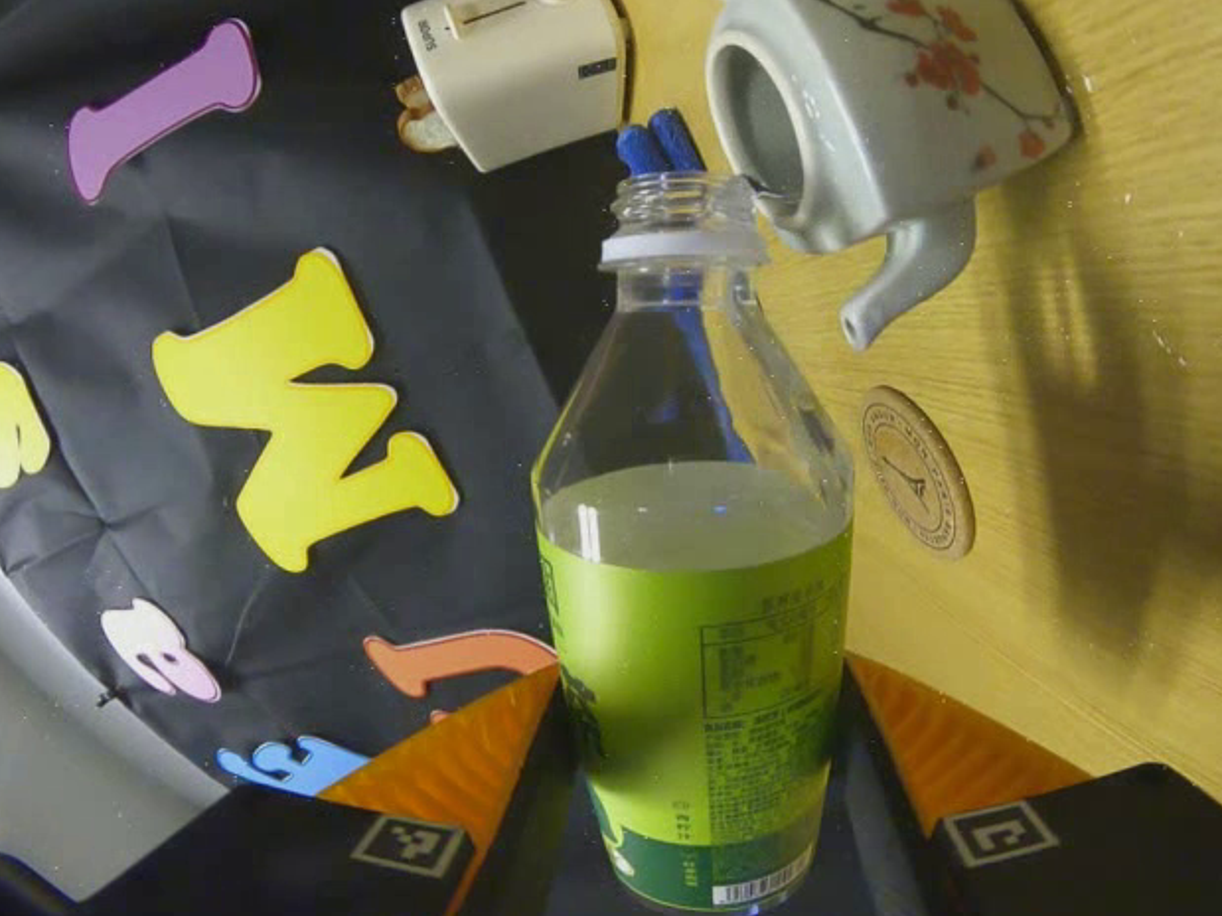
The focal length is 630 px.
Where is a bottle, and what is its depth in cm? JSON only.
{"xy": [689, 482], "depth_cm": 9.4}
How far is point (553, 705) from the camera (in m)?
0.117
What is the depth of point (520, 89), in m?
0.378
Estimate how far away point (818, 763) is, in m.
0.109
